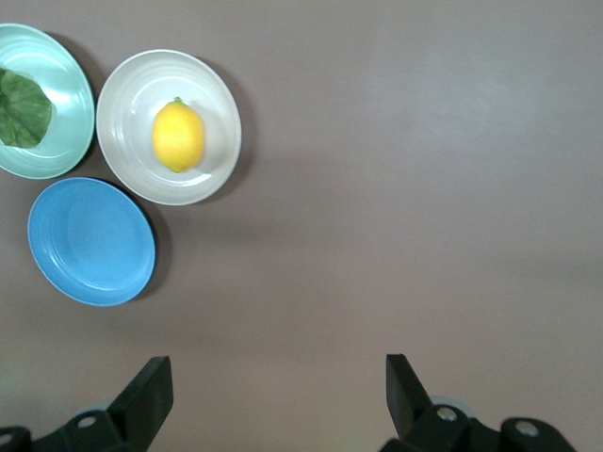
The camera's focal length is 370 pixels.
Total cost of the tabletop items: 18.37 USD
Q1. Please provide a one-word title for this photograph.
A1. Tableware

Q2. What's the camera's distance to the lemon @ x=177, y=136 in centimeters? Format: JSON
A2. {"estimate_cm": 44}

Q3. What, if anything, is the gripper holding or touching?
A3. Nothing

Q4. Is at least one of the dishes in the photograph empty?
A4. Yes, one is empty

Q5. What planar move lines the claw up with the lemon @ x=177, y=136, no forward motion in centimeters? Format: JSON Use signs: + is right and down.
A5. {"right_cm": -14, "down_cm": -14}

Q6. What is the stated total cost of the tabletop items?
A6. 18.37 USD

